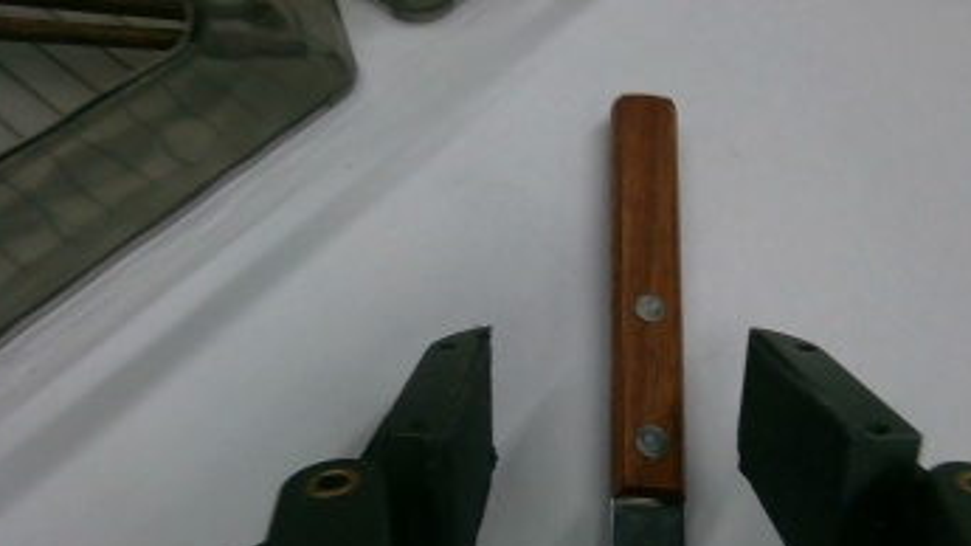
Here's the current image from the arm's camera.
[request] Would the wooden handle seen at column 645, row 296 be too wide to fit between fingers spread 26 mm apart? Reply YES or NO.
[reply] NO
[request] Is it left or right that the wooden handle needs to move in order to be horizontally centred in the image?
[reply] left
